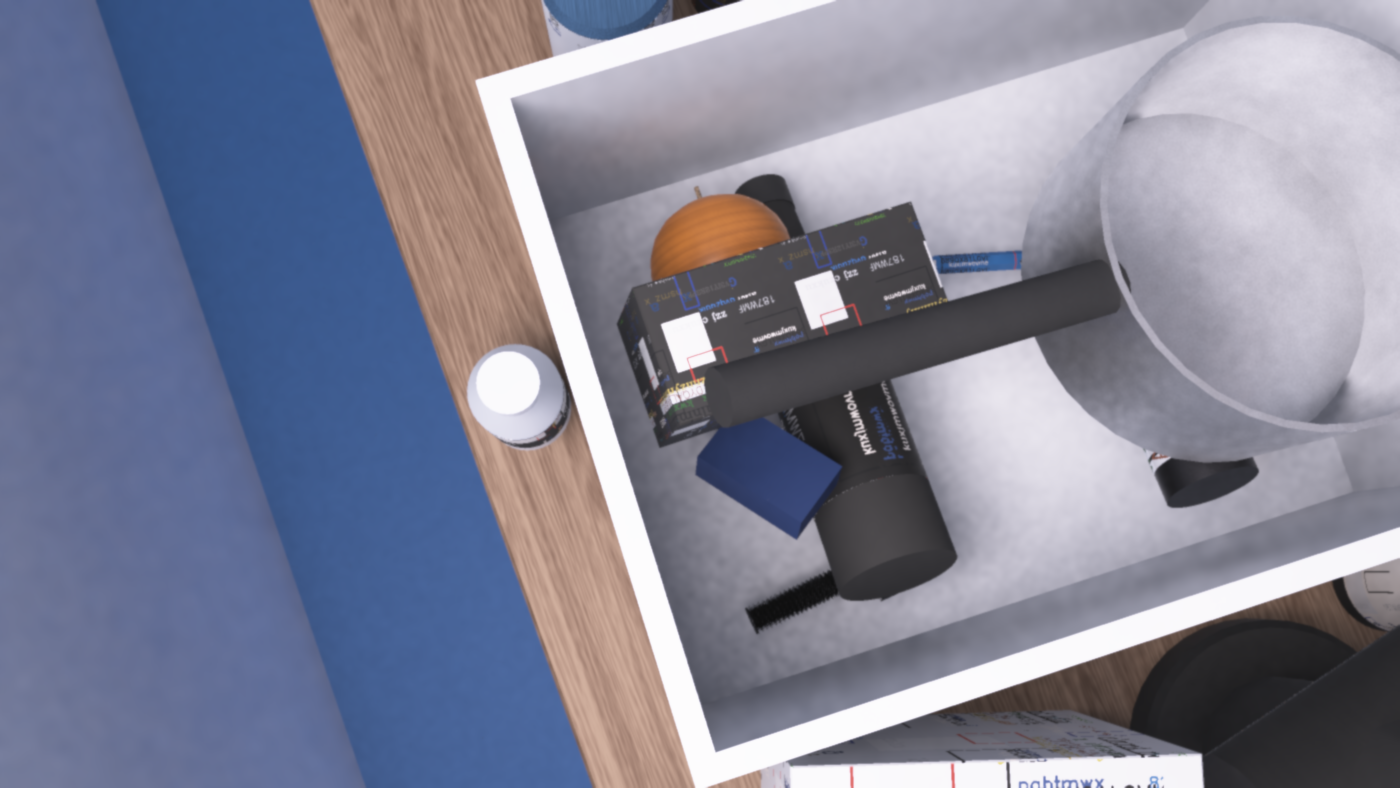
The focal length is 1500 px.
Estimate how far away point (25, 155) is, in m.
1.28
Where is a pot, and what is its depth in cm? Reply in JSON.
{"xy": [1206, 251], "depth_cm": 67.7}
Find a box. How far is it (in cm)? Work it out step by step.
Pixel: (769, 307)
Edge pixels: (633, 372), (935, 268)
Size in pixels = √((935 - 633)² + (372 - 268)²) = 319 px
Actual size ≈ 14.4 cm
Depth = focal length × actual size / size in pixels = 1500 × 14.4 / 319 = 67.7 cm
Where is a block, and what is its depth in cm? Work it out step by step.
Pixel: (769, 473)
Edge pixels: (714, 435), (821, 504)
Size in pixels = √((821 - 714)² + (504 - 435)²) = 127 px
Actual size ≈ 6.0 cm
Depth = focal length × actual size / size in pixels = 1500 × 6.0 / 127 = 70.9 cm
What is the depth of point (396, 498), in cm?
167.7
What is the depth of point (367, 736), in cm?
164.5
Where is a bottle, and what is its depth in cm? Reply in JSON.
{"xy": [519, 397], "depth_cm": 71.6}
